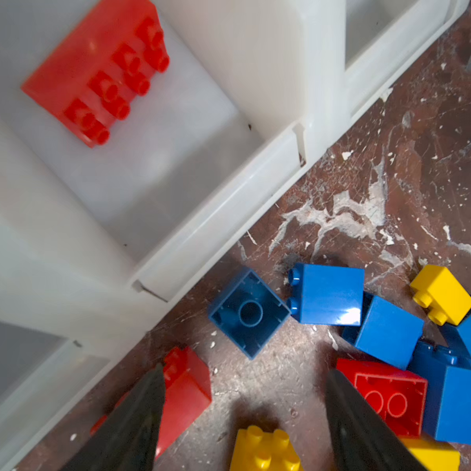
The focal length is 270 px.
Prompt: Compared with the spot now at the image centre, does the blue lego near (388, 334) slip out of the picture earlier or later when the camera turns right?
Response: later

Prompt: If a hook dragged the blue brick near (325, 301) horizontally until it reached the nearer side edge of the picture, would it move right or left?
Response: right

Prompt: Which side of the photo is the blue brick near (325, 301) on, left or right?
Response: right

